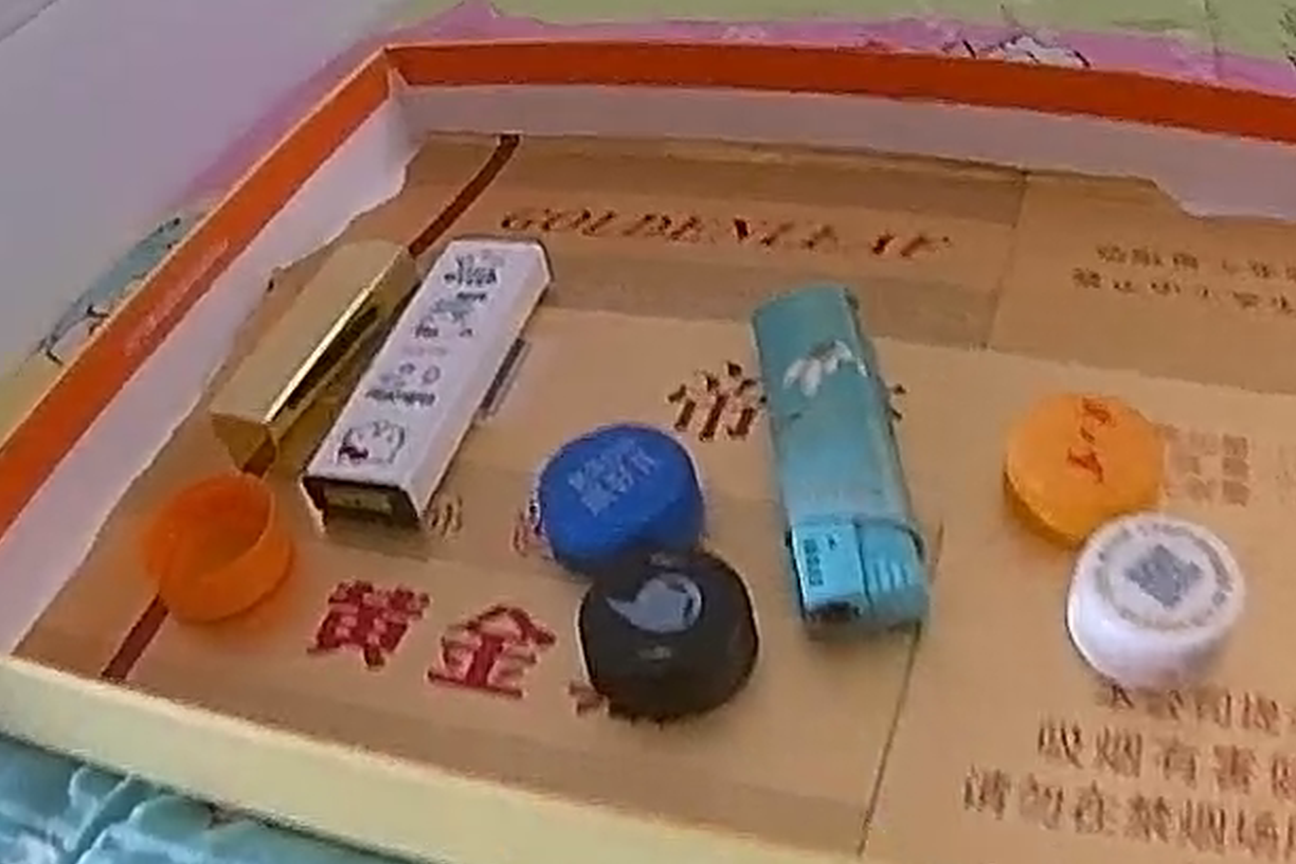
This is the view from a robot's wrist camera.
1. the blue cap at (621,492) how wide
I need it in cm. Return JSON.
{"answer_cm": 3.0}
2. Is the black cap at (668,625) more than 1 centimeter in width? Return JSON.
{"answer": true}
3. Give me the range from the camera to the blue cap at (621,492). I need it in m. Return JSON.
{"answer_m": 0.237}
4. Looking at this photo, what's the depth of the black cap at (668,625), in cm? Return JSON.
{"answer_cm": 21.7}
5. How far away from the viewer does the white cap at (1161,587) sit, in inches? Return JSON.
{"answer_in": 8.2}
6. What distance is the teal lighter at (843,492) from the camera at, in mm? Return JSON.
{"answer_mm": 232}
